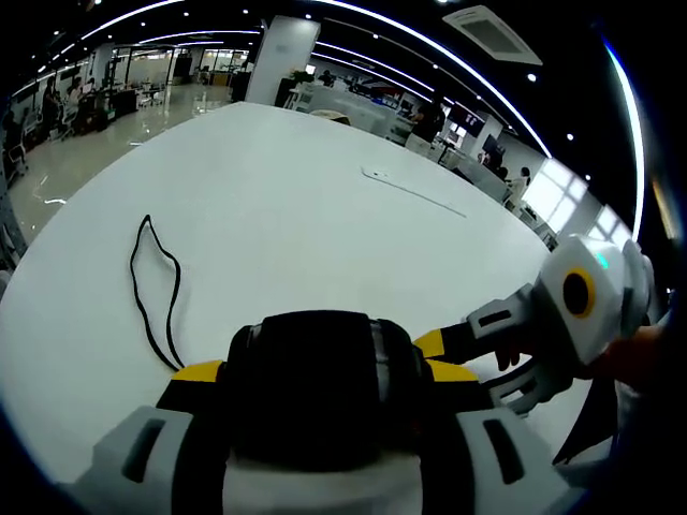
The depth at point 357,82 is 4.494 m.
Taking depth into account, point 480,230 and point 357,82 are 6.130 m apart.
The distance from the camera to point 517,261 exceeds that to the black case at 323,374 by 0.421 m.
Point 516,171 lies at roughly 3.989 m from the camera.
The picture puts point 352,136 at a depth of 0.711 m.
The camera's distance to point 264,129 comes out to 0.478 m.
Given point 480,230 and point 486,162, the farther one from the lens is point 486,162.
